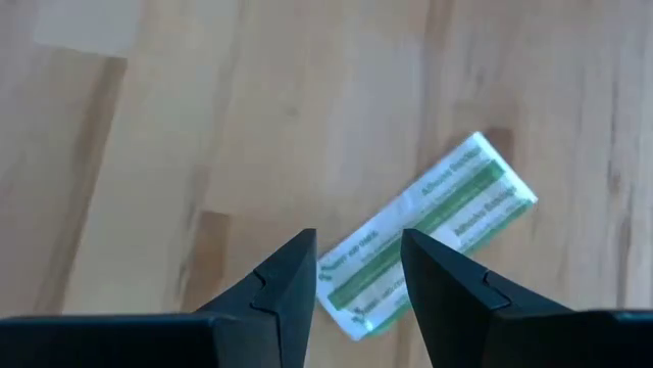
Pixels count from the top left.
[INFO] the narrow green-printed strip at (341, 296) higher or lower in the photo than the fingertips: lower
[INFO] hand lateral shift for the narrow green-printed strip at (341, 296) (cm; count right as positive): -0.7
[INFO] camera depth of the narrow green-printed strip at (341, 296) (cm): 12.6
